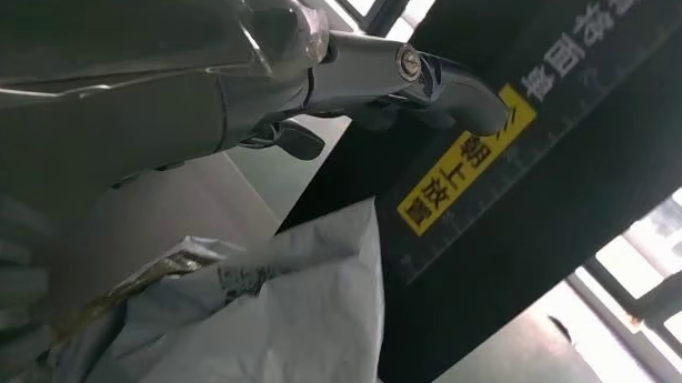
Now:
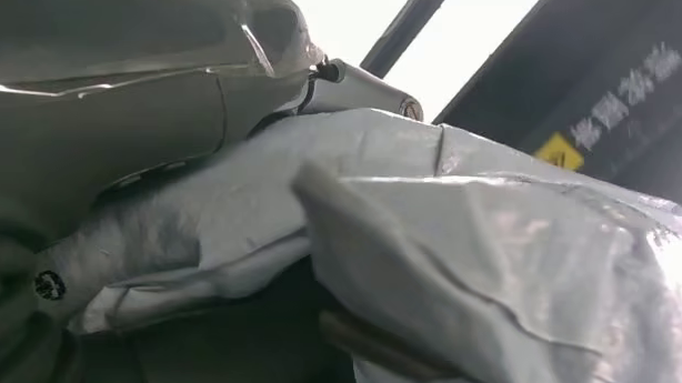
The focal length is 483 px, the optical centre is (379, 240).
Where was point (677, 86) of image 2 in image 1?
[640, 20]
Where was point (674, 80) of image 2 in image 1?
[637, 12]
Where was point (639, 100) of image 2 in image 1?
[596, 39]
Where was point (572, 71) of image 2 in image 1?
[522, 8]
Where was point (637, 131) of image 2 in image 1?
[593, 78]
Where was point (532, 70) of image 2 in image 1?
[479, 9]
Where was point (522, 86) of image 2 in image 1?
[469, 28]
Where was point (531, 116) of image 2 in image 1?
[479, 63]
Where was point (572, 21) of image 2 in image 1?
out of view
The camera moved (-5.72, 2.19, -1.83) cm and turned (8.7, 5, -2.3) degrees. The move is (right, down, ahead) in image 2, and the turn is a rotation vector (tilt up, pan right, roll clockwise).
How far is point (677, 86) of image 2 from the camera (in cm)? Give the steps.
Match in image 1: (640, 20)
Lens distortion: small
Without the rotation = (640, 20) rotated by (-8.7, -5, 2.3) degrees = (582, 119)
Disparity in x = 582 - 677 = -95 px
Pixels from centre = 582 - 379 = 203 px
Depth = (focal length × move right - pixels from centre × move ahead) / disparity = (483 × (-5.72) - 203 × (-1.83)) / (-95) = (-2762.76 - (-371.49)) / (-95) = -2391.27 / (-95) = 25.2 cm
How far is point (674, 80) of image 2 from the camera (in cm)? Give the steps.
Match in image 1: (637, 12)
Lens distortion: small
Without the rotation = (637, 12) rotated by (-8.7, -5, 2.3) degrees = (580, 112)
Disparity in x = 580 - 674 = -94 px
Pixels from centre = 580 - 379 = 201 px
Depth = (focal length × move right - pixels from centre × move ahead) / disparity = (483 × (-5.72) - 201 × (-1.83)) / (-94) = (-2762.76 - (-367.83)) / (-94) = -2394.93 / (-94) = 25.5 cm
